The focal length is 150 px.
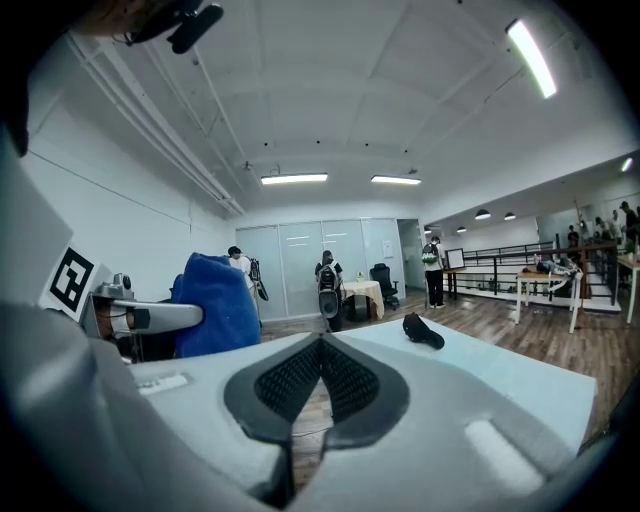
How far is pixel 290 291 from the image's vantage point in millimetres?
3540

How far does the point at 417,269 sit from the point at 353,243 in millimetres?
2506

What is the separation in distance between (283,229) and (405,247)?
4.042 metres

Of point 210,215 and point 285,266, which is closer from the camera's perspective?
point 210,215

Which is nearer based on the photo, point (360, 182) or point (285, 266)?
point (285, 266)

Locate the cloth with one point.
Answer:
(215,305)

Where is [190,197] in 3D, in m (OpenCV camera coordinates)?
(-2.295, -1.030, 2.031)

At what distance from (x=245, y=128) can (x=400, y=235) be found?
524.9 cm

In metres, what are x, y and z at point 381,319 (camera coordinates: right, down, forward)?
(1.185, 1.275, 2.854)

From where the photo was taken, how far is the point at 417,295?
3947 mm

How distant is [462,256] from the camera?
108.35 inches

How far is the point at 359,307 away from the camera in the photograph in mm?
3673

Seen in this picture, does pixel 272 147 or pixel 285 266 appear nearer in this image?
pixel 272 147

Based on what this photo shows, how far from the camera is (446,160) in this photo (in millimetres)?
2953

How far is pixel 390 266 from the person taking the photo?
13.141 ft

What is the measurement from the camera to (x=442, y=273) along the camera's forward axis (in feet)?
8.993

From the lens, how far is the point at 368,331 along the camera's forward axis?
0.946m

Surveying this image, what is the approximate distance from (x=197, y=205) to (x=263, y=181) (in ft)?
4.337
